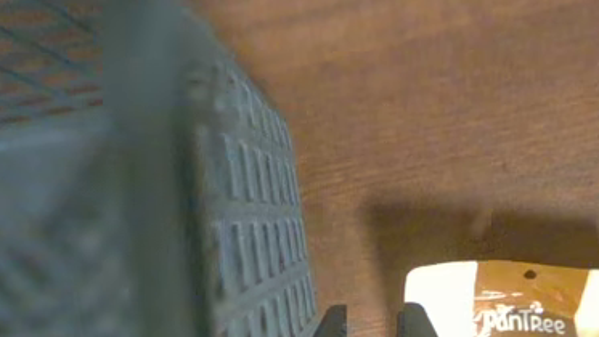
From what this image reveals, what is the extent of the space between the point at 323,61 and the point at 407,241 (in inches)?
5.94

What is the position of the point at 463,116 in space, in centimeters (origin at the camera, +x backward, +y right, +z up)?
(-37.1, 12.1, 3.8)

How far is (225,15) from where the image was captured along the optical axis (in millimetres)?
428

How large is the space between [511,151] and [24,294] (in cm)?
37.2

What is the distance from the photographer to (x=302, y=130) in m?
0.40

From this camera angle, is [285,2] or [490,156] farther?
[285,2]

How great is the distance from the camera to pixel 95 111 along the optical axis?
0.41 m

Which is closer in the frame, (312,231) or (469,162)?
(469,162)

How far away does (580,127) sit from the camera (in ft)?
1.14

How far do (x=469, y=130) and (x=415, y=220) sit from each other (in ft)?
0.25

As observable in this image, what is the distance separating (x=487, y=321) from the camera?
0.33 meters

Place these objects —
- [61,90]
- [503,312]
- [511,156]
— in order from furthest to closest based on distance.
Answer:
1. [61,90]
2. [511,156]
3. [503,312]

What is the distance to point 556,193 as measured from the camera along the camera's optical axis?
0.35 metres

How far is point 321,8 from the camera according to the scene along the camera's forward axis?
1.333 feet

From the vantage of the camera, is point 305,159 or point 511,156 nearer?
point 511,156

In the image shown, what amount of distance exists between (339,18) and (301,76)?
54 millimetres

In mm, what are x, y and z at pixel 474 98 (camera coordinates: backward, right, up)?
(-370, 129, 52)

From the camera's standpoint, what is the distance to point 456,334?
1.097 feet

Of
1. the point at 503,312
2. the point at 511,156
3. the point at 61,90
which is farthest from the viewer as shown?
the point at 61,90

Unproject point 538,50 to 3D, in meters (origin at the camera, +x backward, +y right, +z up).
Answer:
(-0.359, 0.176, 0.087)

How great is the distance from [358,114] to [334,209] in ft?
0.24

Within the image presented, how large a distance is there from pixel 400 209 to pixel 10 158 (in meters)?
0.30

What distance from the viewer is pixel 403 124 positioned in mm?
383
